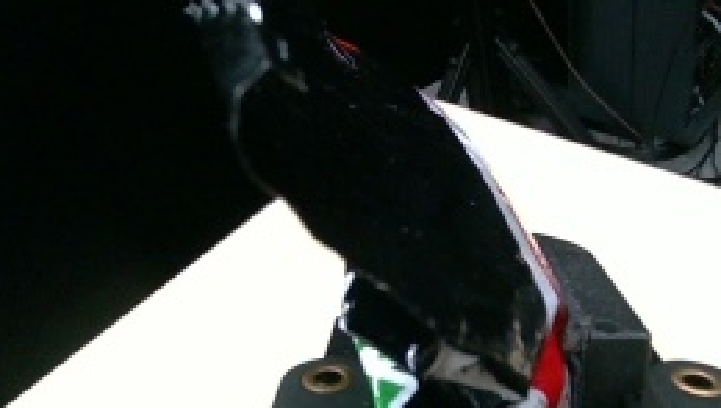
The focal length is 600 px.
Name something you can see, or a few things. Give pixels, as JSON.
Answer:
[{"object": "crinkled foil", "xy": [414, 215]}]

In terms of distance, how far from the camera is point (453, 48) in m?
1.331

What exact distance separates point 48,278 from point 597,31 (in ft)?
3.567

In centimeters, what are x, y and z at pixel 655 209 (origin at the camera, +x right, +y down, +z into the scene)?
(18.5, 0.3, 36.1)

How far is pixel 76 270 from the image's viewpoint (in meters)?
0.849

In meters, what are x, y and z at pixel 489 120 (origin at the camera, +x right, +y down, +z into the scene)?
(0.104, -0.066, 0.478)

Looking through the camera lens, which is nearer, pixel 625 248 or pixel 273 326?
pixel 625 248

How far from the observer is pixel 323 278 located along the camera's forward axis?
15.70 inches

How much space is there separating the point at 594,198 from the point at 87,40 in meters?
0.672

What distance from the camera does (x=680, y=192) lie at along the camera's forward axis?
0.365 meters

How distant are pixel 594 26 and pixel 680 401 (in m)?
1.309

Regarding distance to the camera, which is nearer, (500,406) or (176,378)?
(500,406)

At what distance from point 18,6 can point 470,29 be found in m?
0.838

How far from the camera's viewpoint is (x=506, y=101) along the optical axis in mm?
1381

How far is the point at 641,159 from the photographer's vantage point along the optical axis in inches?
50.79

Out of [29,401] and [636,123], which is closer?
[29,401]

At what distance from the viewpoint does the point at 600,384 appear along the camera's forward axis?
0.231 ft

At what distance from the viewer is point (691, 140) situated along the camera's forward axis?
1231mm
